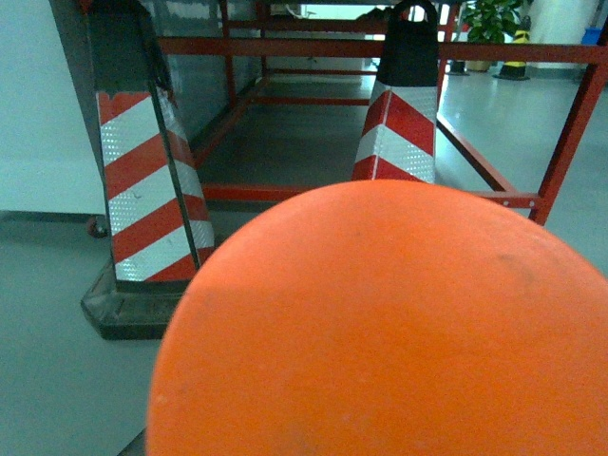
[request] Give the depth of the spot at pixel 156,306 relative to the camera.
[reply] about 33.4 inches
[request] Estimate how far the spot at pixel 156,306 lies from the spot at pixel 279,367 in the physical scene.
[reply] about 33.9 inches
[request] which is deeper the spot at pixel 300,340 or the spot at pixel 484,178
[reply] the spot at pixel 484,178
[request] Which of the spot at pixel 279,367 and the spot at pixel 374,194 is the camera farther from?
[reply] the spot at pixel 374,194
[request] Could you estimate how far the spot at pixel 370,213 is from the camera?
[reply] about 3.4 inches
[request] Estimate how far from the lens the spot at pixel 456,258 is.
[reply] about 3.1 inches
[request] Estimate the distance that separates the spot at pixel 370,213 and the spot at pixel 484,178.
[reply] about 58.0 inches
